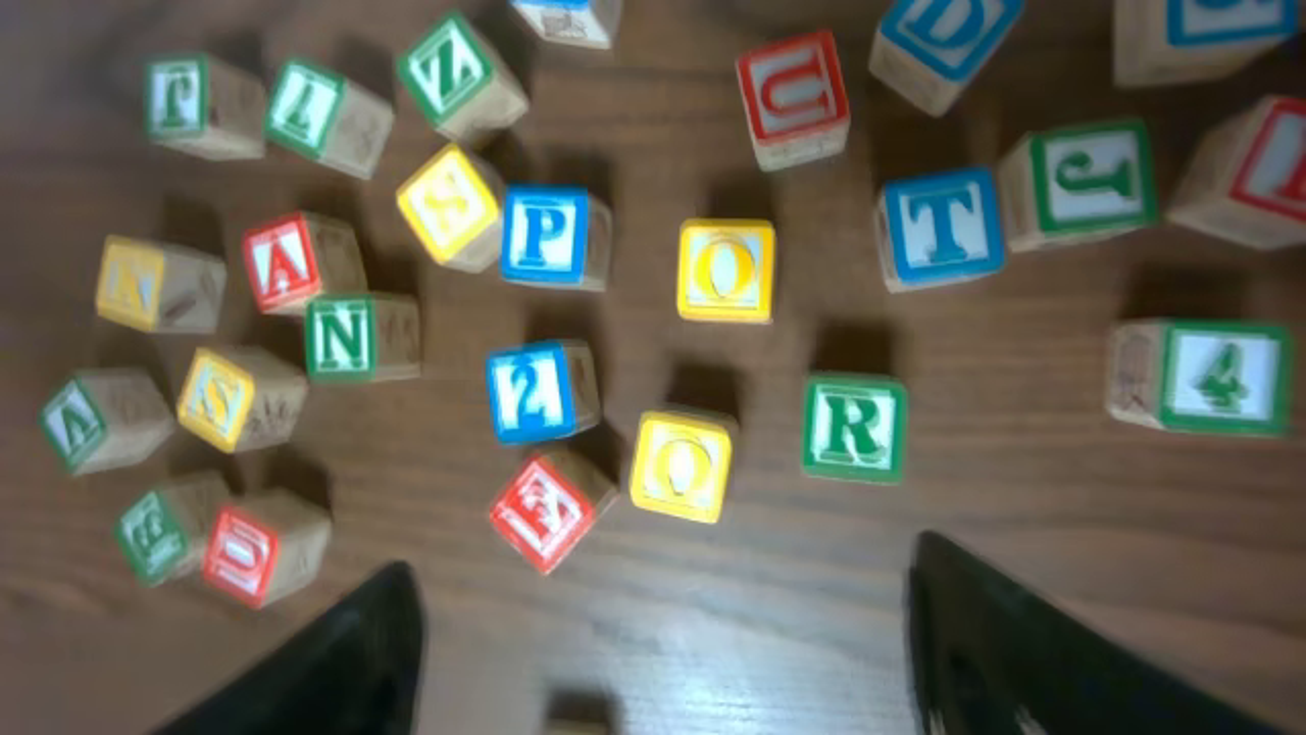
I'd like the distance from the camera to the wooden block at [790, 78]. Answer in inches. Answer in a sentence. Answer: The distance from the camera to the wooden block at [790, 78] is 8.0 inches.
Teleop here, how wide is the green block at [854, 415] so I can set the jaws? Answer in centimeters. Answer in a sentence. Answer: To grasp the green block at [854, 415], the gripper must open about 3.0 centimeters.
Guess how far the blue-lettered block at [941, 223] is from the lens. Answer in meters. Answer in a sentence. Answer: The camera sees the blue-lettered block at [941, 223] at a depth of 0.195 meters.
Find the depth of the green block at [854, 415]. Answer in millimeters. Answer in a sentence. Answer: Along the camera's viewing axis, the green block at [854, 415] is 203 millimeters out.
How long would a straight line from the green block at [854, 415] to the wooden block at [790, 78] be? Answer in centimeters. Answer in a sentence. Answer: The distance of the green block at [854, 415] from the wooden block at [790, 78] is about 10.6 centimeters.
